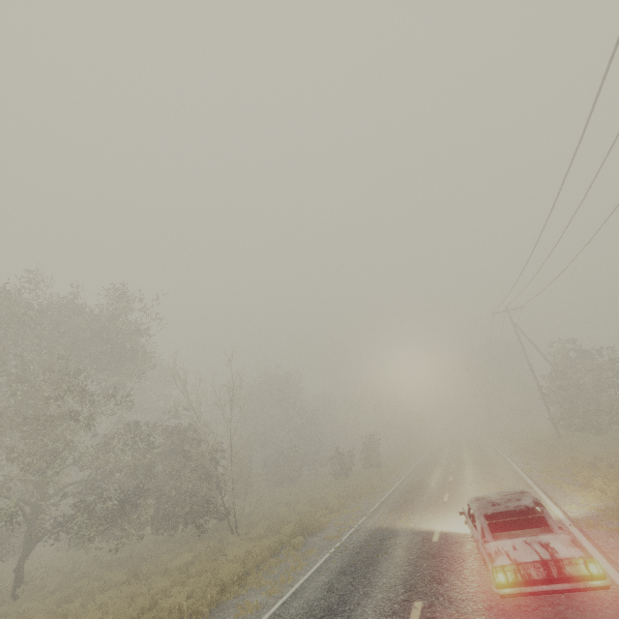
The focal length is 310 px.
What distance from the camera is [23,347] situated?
15.6m

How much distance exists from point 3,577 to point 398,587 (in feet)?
70.2

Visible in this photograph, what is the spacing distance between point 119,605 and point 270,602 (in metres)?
5.08

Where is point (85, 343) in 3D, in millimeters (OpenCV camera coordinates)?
(-12784, 1960, 17672)

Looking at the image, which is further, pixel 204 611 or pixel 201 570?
pixel 201 570

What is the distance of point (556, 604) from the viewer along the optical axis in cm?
547

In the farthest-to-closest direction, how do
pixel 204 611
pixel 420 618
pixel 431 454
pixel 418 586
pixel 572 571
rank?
1. pixel 431 454
2. pixel 204 611
3. pixel 418 586
4. pixel 420 618
5. pixel 572 571

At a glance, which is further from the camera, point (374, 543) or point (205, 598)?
point (374, 543)

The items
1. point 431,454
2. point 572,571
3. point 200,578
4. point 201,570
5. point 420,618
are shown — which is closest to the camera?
point 572,571

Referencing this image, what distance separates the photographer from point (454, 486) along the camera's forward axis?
627 inches

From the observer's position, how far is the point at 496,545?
595 cm

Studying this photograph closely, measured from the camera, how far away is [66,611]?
33.1 ft

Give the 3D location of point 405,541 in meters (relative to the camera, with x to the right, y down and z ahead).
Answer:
(3.07, 7.38, 9.86)

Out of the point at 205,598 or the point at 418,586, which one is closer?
the point at 418,586

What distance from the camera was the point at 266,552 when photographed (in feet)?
38.4

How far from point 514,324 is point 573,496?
21.5 meters

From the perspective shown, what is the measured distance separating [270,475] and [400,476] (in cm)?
1563

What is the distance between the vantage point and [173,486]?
20.0 meters

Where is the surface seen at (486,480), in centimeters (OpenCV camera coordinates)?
(918, 888, 1609)

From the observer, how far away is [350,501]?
1927cm

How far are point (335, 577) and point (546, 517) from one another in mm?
5605
